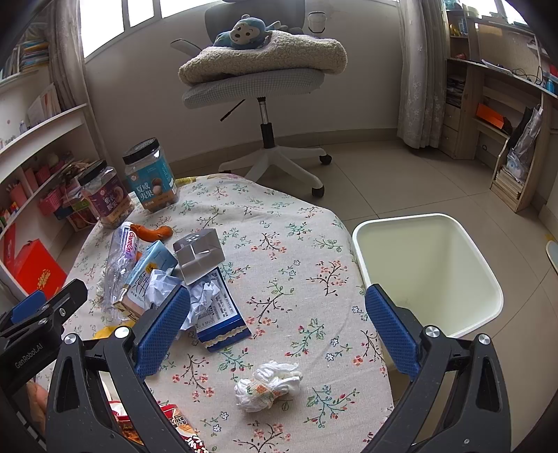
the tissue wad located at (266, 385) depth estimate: 14.7 centimeters
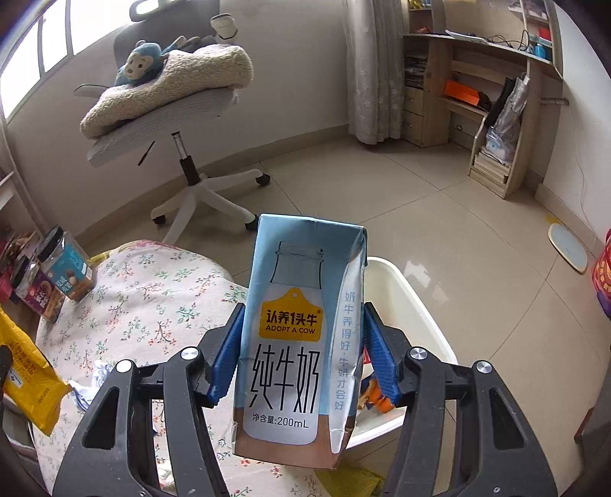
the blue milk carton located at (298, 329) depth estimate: 9.1 centimeters
